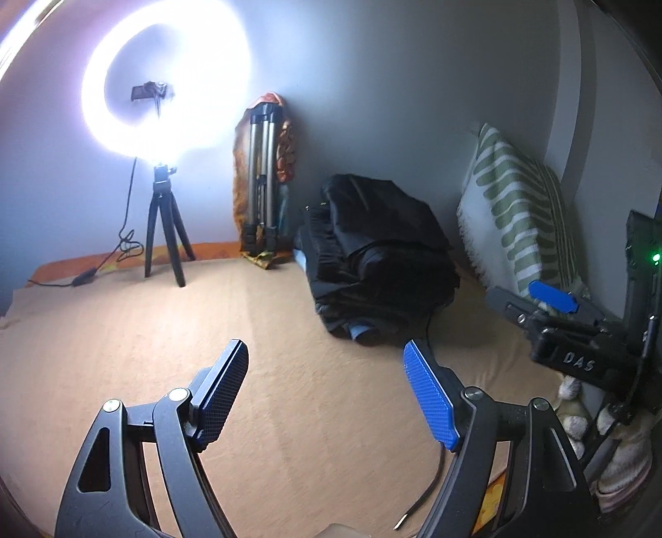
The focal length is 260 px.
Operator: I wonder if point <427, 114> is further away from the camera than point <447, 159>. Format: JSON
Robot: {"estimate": false}
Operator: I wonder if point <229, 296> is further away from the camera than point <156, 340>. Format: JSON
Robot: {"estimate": true}
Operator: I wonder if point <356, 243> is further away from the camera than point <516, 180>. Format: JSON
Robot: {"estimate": false}
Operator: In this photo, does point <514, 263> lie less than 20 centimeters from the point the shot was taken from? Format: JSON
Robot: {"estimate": false}
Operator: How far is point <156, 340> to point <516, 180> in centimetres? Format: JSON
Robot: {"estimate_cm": 84.3}
